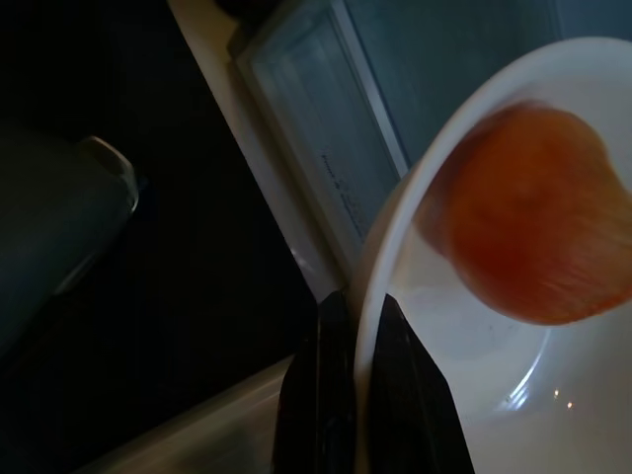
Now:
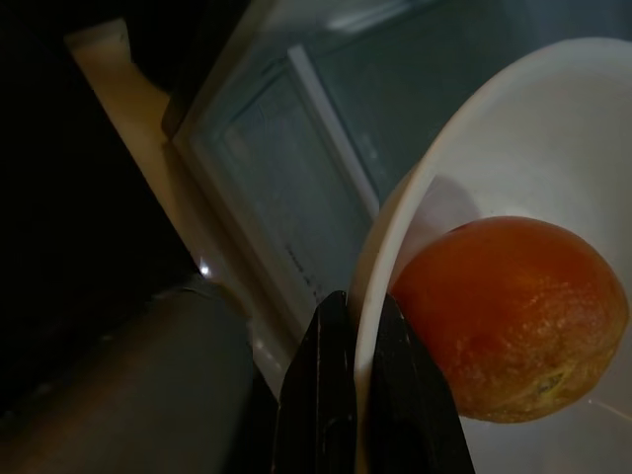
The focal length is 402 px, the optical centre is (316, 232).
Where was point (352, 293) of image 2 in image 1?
on the gripper
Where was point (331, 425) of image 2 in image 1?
on the gripper
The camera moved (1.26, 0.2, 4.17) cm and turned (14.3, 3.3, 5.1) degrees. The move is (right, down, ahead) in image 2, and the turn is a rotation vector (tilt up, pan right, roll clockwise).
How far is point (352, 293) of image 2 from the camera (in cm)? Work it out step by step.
Match in image 1: it moves with the camera, so can't triangulate
Depth by eye: about 8.6 cm
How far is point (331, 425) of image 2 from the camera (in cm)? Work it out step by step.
Match in image 1: it moves with the camera, so can't triangulate
Depth by eye: about 6.6 cm
